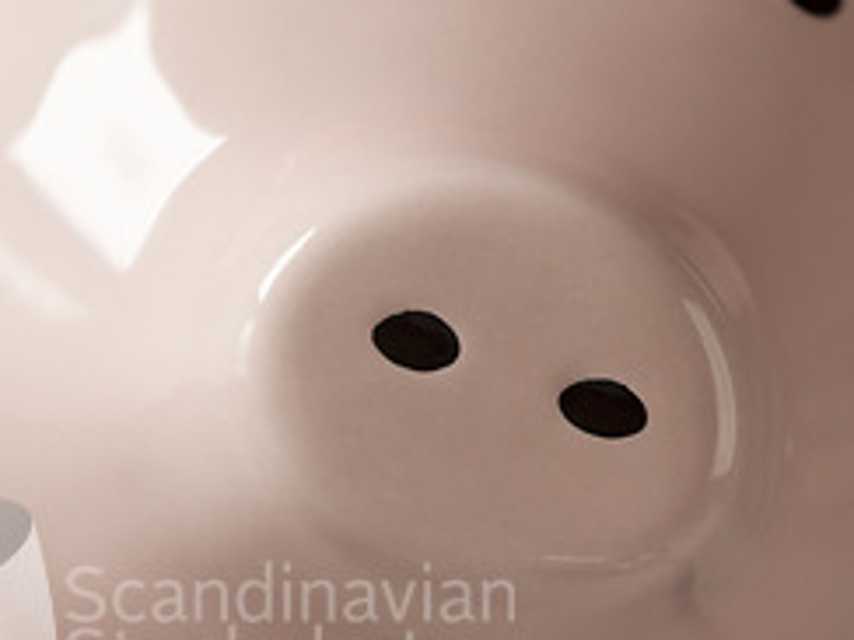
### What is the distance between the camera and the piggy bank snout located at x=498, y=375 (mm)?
Approx. 303 millimetres

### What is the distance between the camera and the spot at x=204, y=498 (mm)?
Approx. 313 millimetres

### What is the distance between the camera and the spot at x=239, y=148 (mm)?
Approx. 312 millimetres

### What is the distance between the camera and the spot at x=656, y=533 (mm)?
Approx. 305 millimetres

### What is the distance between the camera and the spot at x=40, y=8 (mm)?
Approx. 329 millimetres

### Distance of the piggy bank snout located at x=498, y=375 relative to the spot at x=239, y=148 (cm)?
Approx. 3.2 centimetres

